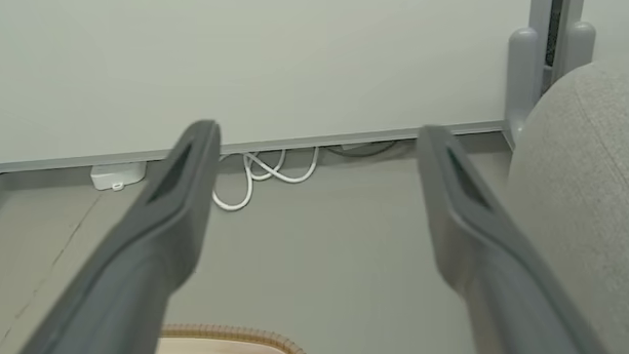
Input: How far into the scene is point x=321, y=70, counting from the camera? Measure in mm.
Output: 752 mm
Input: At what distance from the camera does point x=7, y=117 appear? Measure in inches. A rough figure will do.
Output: 33 in
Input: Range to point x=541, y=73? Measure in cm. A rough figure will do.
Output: 74 cm
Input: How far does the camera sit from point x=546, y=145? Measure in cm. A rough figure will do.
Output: 41 cm
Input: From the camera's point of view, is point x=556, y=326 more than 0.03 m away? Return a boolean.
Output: True
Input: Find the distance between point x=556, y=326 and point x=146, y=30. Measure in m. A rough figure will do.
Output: 0.75 m
